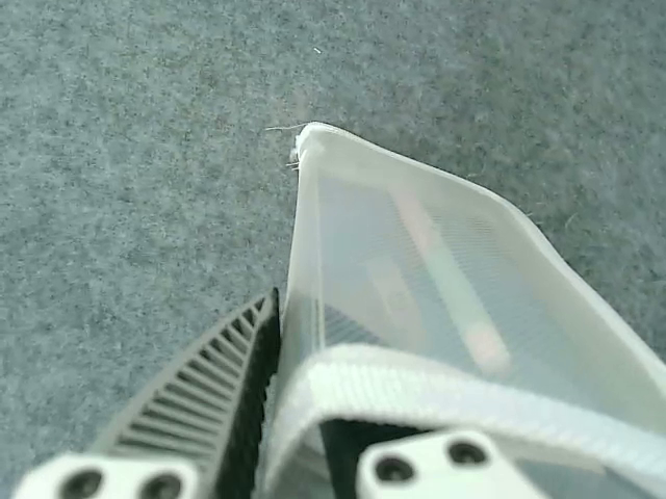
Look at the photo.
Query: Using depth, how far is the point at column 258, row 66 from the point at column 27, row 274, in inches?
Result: Roughly 6.8 inches.
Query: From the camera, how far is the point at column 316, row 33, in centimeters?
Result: 29.3 centimeters.
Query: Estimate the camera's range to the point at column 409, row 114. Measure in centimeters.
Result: 29.6 centimeters.
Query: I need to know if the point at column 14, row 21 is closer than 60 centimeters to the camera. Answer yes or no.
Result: Yes
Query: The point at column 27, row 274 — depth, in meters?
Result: Around 0.250 meters.
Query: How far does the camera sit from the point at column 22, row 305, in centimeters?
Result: The depth is 24.8 centimeters.
